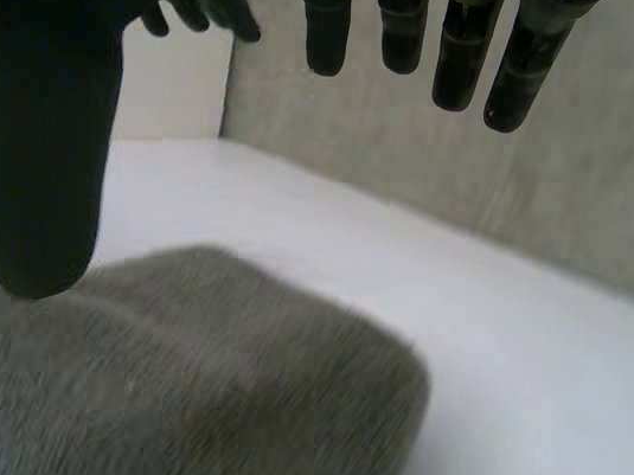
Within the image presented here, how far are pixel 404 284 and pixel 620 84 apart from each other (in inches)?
14.61

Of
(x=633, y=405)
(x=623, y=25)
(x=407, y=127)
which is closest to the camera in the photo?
(x=633, y=405)

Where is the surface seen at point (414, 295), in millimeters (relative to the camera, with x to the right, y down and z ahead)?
(96, 57, 465)

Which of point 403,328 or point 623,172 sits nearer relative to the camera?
point 403,328

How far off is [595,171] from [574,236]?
0.09 m

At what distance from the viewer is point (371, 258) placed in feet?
1.75

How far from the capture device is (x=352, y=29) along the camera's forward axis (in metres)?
0.76

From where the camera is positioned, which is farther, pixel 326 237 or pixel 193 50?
pixel 193 50

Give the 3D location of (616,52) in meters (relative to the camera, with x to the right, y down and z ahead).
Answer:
(0.361, -0.223, 0.561)

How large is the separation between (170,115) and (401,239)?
1.665 feet

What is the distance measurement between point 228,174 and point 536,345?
490 millimetres

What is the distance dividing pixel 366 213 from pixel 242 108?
40.4cm

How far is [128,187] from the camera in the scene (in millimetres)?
571

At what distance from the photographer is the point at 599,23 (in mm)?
566

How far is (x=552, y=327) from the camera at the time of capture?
0.46 m

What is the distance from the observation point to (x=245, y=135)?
3.108 ft

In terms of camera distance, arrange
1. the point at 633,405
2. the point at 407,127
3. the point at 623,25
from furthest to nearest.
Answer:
1. the point at 407,127
2. the point at 623,25
3. the point at 633,405

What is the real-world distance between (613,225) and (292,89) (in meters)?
0.56

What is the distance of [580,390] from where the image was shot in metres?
0.37

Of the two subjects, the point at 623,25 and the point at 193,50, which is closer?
the point at 623,25

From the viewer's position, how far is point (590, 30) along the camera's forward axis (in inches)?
22.54

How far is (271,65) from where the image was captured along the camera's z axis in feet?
2.88

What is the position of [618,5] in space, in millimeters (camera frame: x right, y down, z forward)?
(357, -276, 553)
